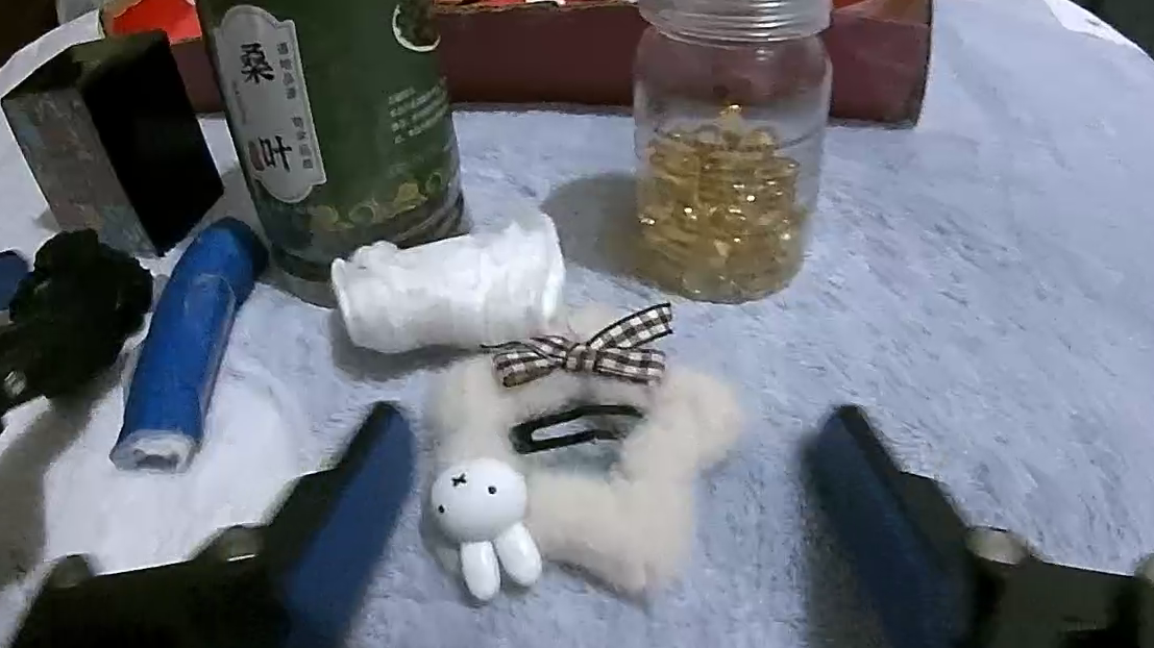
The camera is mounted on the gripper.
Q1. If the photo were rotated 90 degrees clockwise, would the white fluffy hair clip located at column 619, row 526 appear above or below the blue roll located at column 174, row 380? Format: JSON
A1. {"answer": "below"}

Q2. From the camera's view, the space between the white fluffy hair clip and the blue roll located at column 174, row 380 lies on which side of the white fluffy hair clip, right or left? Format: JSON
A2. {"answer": "left"}

